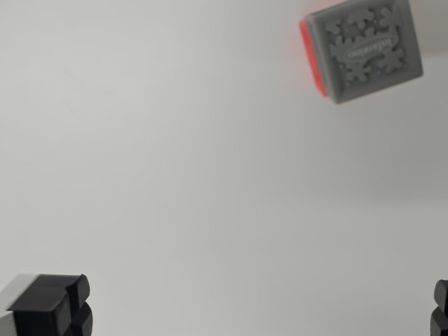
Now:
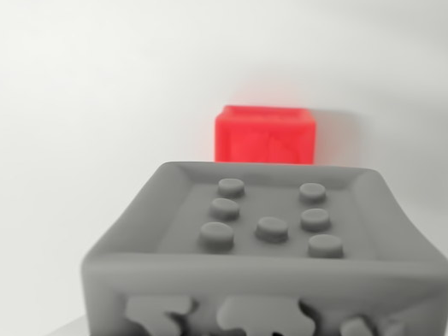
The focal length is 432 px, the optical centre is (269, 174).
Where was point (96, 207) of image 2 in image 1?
[228, 137]
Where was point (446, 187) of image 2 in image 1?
out of view
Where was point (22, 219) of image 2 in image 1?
[179, 164]
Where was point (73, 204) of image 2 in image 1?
[211, 140]
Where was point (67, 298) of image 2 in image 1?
[228, 215]
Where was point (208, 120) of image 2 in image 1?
[289, 38]
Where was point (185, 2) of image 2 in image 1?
out of view
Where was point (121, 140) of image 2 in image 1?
[231, 78]
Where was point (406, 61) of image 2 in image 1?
out of view
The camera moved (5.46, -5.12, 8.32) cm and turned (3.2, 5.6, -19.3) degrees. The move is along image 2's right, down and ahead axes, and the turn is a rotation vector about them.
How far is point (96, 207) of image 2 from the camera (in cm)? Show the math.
Match in image 1: (228, 137)
Lens distortion: small
Corrected for the turn = (228, 137) rotated by (-3.2, -5.6, 19.3) degrees = (197, 142)
Shift in x = 197 - 96 = 101 px
Pixels from centre = 197 - 269 = -72 px
Depth = (focal length · move right - pixels from centre · move ahead) / shift = (432 · 5.46 - (-72) · 8.32) / 101 = (2358.72 - (-599.04)) / 101 = 2957.76 / 101 = 29.3 cm
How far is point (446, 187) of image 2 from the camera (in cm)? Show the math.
Match in image 1: out of view, so can't triangulate
Depth by eye ≈ 29.5 cm
